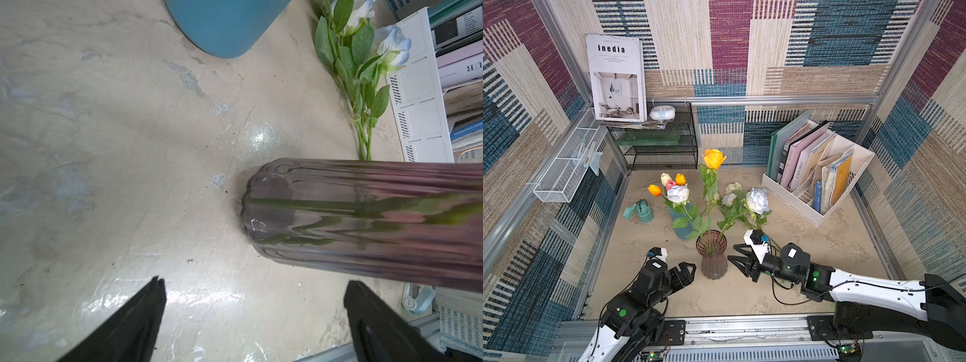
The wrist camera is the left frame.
Measured at the fingertips, my distance to the blue vase at (228, 25) is 17.9 cm.
